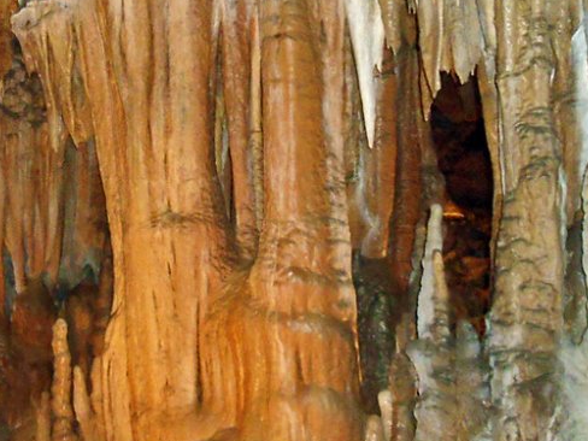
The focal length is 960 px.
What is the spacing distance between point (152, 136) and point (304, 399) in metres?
2.48

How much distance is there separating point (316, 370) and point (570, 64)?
2613 mm

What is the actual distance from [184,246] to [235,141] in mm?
986

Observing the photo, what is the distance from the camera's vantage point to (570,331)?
576 centimetres

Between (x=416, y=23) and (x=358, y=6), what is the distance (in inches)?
37.4

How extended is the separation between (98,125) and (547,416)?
431cm

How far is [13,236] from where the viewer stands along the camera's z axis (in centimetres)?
1038

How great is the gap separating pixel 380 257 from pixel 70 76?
3.12 meters

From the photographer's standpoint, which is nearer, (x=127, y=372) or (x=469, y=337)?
(x=469, y=337)

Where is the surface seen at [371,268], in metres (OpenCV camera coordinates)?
(0.67, 0.41, 8.36)

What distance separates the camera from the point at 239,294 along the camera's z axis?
23.2 feet

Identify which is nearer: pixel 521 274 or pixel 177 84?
pixel 521 274

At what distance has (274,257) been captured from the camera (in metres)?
6.84

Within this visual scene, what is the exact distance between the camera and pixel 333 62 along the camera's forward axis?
7269mm

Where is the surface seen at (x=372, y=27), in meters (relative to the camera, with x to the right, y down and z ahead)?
(0.58, -1.43, 7.13)

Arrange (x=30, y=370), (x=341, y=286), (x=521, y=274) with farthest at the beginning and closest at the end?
(x=30, y=370) → (x=341, y=286) → (x=521, y=274)

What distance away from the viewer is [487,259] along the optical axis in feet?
38.8

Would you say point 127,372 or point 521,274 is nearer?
point 521,274

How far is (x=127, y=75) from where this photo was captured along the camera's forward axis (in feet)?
24.8

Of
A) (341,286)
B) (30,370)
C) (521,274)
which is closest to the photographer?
(521,274)

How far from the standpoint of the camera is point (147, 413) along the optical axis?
725cm

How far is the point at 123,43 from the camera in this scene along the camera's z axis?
24.8 ft

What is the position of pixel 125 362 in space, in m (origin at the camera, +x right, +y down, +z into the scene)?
(-1.31, 1.10, 7.46)
